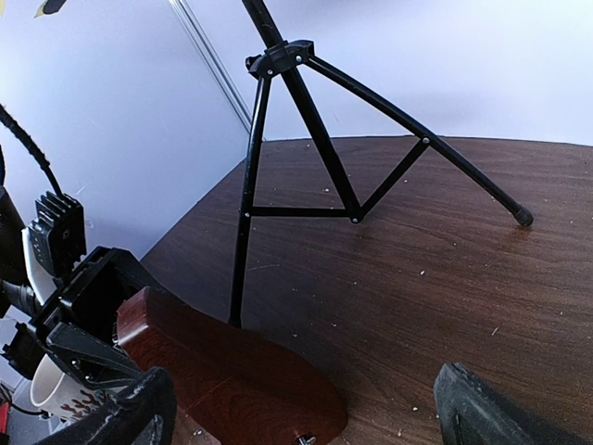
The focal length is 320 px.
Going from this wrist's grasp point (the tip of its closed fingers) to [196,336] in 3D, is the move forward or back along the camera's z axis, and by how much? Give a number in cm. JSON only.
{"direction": "forward", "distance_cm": 7.8}

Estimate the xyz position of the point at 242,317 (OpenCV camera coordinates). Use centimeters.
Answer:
(-7.7, 12.8, 39.7)

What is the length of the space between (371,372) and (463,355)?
0.289 feet

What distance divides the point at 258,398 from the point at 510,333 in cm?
22.4

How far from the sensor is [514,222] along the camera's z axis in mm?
313

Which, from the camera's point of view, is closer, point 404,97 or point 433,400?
point 433,400

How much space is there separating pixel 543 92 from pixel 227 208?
2.034ft

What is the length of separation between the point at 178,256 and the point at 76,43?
55.3 centimetres

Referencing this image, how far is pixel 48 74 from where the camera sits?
487 mm

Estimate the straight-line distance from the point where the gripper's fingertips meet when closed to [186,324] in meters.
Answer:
0.105

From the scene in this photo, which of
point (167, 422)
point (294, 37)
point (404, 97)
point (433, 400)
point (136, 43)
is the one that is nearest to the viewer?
point (167, 422)

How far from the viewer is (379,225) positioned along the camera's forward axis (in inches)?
16.36

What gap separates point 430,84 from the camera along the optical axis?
1.527ft

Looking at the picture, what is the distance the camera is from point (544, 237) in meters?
0.277

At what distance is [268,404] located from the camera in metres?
0.185

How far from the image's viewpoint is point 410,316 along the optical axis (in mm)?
296

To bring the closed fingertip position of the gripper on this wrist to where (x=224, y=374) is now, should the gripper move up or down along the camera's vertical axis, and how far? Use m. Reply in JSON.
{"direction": "down", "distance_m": 0.036}

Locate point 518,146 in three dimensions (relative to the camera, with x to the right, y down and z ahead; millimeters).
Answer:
(337, -113, 398)

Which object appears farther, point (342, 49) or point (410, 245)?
point (342, 49)

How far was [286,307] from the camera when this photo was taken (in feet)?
1.243

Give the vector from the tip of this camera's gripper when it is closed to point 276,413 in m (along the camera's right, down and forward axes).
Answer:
(-0.018, 0.079, 0.099)

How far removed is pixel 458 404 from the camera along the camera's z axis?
75 millimetres

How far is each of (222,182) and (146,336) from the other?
657 mm

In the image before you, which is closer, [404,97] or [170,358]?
[170,358]

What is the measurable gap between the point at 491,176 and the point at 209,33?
2.422 ft

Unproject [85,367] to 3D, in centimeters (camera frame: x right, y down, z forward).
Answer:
(-15.4, 10.6, 17.2)

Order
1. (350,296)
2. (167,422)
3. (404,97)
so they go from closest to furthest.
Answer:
1. (167,422)
2. (350,296)
3. (404,97)
